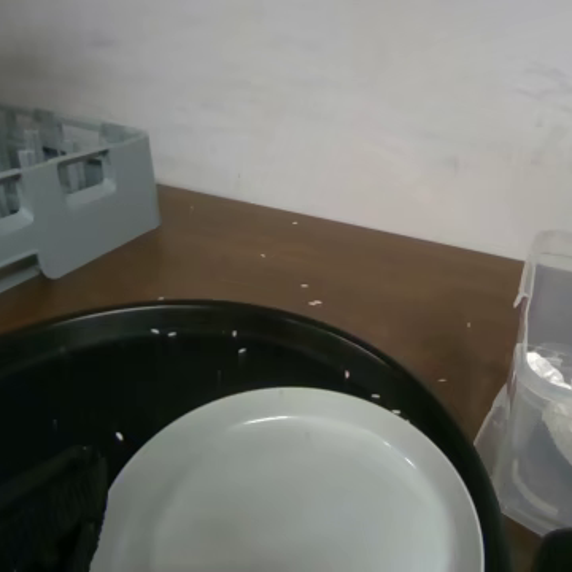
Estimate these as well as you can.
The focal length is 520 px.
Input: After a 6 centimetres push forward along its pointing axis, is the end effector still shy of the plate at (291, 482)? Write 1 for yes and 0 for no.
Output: 1
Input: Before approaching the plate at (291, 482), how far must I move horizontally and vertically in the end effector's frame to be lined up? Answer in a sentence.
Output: Aligning the claw with the plate at (291, 482) in the gripper frame takes 3 centimetres to the left and 15 centimetres down.
